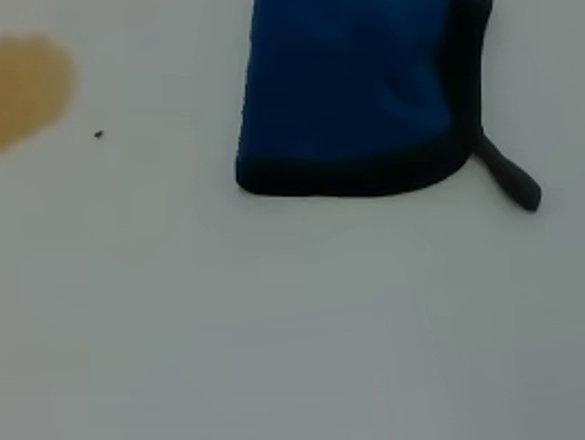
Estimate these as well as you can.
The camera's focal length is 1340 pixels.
[request] I want to know how far the rag @ x=354, y=80 is from the camera.
[reply] 60 cm
[request] How far away from the viewer does the point at x=552, y=264 sit?
[reply] 55 cm
[request] Find the distance between the point at x=420, y=116 and the camera.
[reply] 58 cm
[request] What's the distance to the point at x=482, y=166 from the camera position?
[reply] 57 cm
